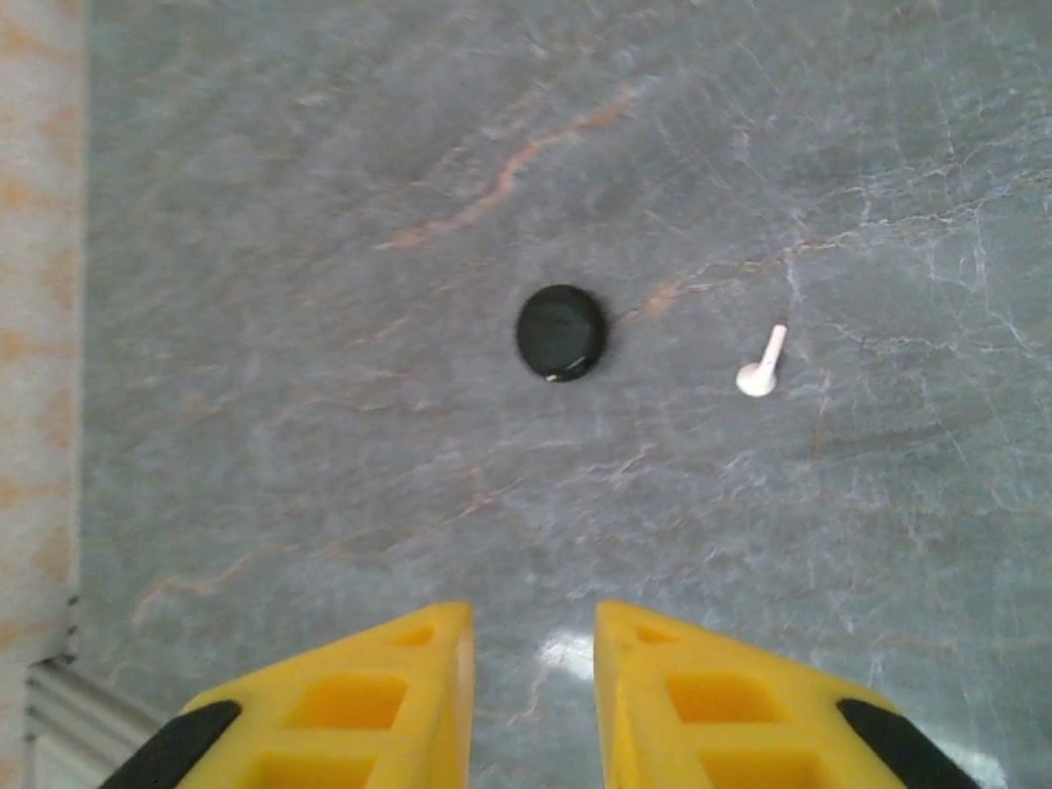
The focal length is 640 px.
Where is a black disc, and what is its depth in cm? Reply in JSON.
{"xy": [561, 332], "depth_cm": 32.1}
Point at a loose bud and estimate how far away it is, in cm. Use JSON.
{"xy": [765, 367], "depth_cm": 28.8}
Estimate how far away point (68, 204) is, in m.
0.639
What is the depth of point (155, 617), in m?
0.536
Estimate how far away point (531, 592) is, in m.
0.355
